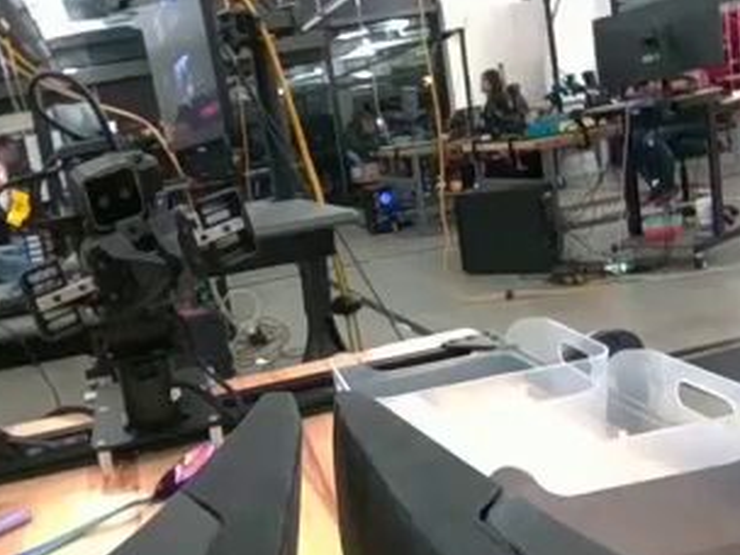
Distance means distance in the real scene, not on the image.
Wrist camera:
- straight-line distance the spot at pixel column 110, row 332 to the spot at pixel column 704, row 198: 4.86 m
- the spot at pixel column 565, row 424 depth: 0.68 m
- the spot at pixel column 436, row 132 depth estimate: 5.44 m
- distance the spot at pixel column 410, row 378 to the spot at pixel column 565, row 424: 0.17 m
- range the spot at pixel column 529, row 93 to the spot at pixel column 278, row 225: 4.81 m
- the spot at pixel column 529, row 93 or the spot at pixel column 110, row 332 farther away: the spot at pixel column 529, row 93
